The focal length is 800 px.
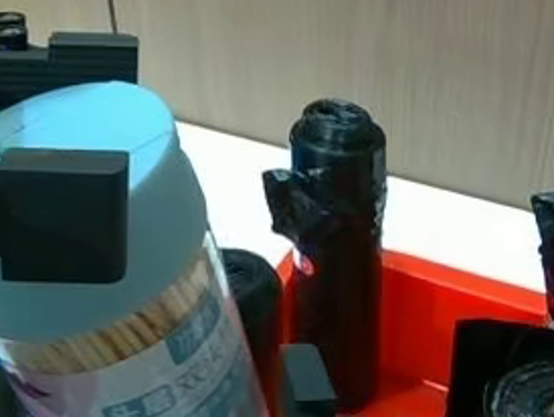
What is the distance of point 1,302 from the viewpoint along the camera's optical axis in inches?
4.99

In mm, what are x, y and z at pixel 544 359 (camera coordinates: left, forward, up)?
(-71, 236, -40)

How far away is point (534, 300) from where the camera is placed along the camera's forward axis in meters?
0.391

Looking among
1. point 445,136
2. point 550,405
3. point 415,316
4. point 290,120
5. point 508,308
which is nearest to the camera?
point 550,405

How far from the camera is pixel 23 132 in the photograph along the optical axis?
0.129 metres

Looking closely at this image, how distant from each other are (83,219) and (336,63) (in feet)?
1.581

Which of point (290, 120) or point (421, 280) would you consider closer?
point (421, 280)

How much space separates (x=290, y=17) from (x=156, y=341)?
0.464 m

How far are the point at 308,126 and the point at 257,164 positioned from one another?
10.76 inches

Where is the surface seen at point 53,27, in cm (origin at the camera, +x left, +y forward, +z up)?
(20.3, 69.6, 16.5)

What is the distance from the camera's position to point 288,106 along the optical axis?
0.617 m

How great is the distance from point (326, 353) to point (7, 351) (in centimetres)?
27.7

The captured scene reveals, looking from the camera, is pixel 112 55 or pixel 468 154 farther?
pixel 468 154

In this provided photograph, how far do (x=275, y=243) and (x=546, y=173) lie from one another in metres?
0.178

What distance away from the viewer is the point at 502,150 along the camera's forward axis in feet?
1.812

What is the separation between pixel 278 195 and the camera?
35.6cm

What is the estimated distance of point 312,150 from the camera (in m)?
0.347

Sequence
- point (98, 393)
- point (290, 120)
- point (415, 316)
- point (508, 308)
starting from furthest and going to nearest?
point (290, 120) > point (415, 316) > point (508, 308) > point (98, 393)

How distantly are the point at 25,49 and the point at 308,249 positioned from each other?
222 millimetres

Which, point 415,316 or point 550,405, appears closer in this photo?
point 550,405

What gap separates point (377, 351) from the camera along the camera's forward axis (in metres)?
0.409

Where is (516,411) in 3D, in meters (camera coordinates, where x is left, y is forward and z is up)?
(-0.060, 0.222, -0.051)

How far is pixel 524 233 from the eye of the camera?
0.551 m
